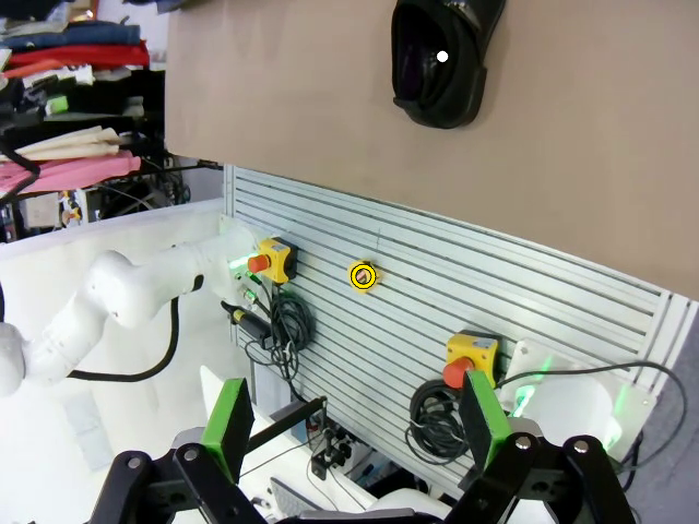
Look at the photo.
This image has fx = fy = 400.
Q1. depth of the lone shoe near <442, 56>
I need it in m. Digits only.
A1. 0.334

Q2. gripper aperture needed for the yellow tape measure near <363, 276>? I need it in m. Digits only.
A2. 0.061

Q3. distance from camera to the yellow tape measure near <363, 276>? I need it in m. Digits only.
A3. 0.737

